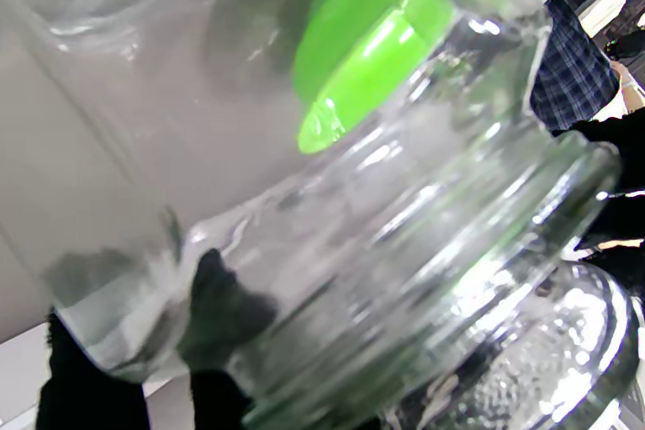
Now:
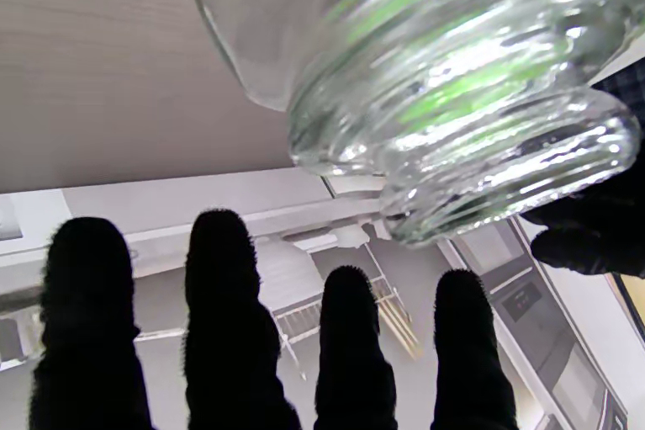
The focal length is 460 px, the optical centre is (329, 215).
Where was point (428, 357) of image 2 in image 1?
hidden
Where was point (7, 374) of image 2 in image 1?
out of view
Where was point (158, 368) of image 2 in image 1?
out of view
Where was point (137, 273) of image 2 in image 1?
out of view
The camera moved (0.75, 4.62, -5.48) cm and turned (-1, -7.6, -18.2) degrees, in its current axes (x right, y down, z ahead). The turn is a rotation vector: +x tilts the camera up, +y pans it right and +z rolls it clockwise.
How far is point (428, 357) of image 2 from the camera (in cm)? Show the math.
Same point in image 1: hidden, so can't triangulate
Depth by eye ~ 59.7 cm
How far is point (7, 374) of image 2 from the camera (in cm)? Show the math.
Same point in image 1: out of view, so can't triangulate
Depth by eye ~ 33.3 cm
